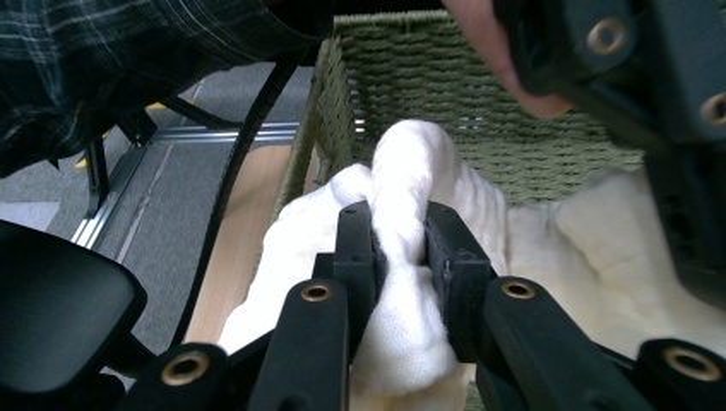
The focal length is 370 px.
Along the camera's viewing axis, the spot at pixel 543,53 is 7.2 centimeters out.
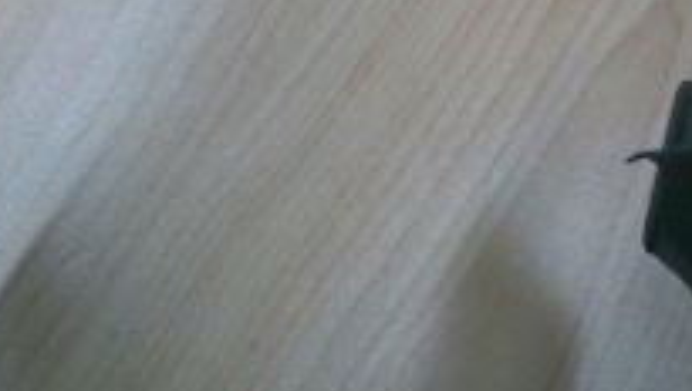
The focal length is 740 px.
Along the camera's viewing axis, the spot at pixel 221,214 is 11.3 centimeters out.
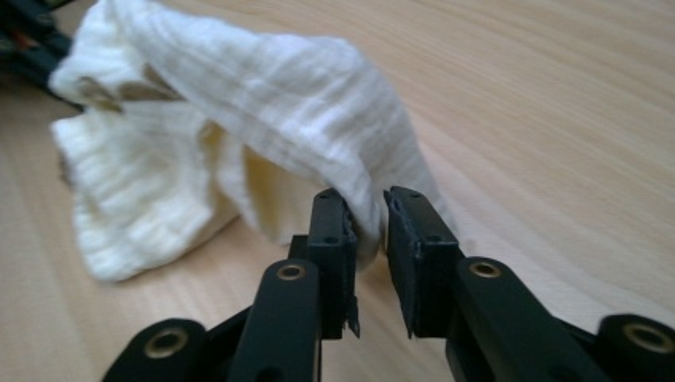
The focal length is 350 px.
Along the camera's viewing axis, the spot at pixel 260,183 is 13.9 centimeters out.
